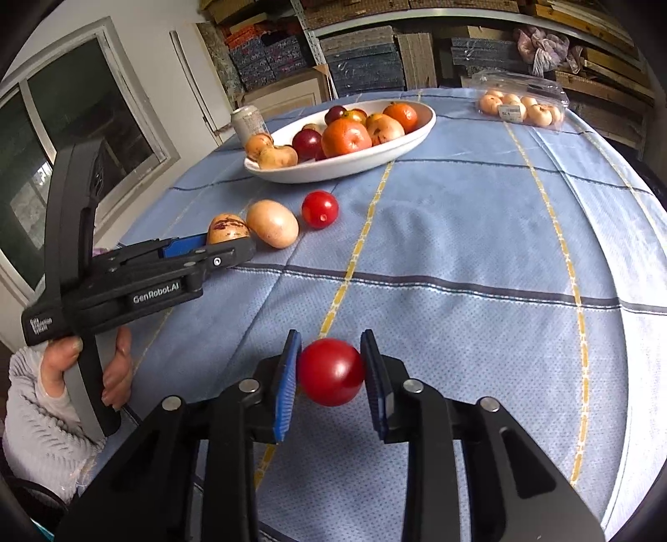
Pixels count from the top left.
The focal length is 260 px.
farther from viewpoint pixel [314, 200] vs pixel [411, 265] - pixel [314, 200]
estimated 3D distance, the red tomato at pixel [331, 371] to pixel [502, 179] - 22.7cm
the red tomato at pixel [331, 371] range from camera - 9.8cm
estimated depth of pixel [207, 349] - 16.6cm
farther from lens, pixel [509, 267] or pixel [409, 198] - pixel [409, 198]
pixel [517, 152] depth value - 21.4cm
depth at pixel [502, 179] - 19.0cm
